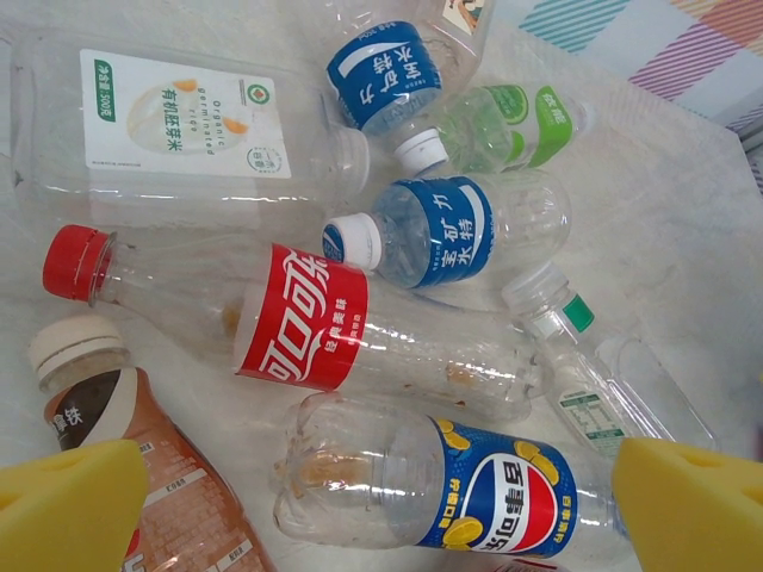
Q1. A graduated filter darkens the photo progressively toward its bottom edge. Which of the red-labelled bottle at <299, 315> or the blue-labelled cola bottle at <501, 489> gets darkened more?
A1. the blue-labelled cola bottle

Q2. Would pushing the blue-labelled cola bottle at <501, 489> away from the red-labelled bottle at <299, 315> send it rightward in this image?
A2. yes

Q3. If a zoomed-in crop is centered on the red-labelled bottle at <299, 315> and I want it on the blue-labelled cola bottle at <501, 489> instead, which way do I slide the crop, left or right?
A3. right

